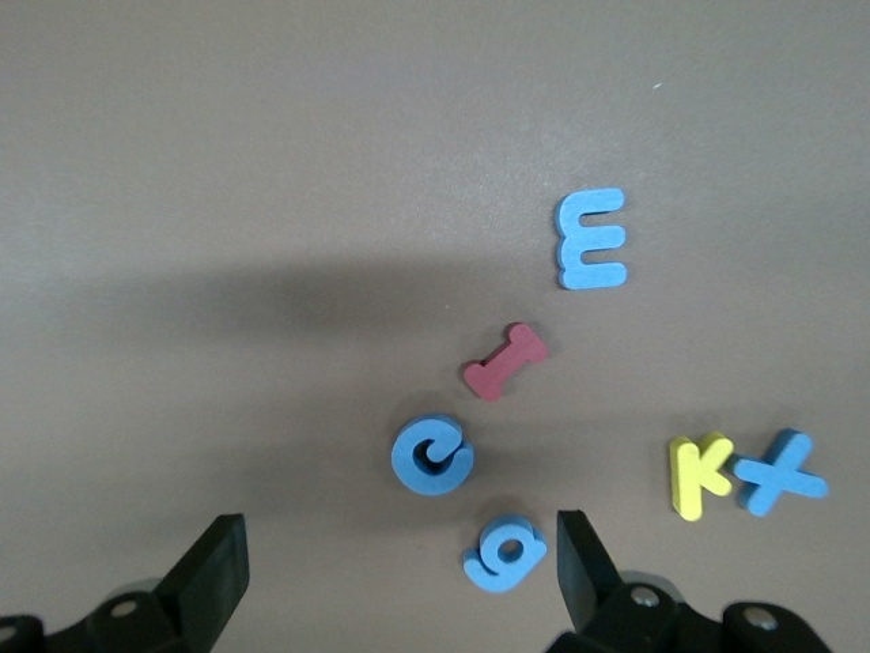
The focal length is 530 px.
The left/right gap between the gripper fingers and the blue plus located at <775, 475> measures 145 mm to the right.
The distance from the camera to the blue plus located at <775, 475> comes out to 207 mm.
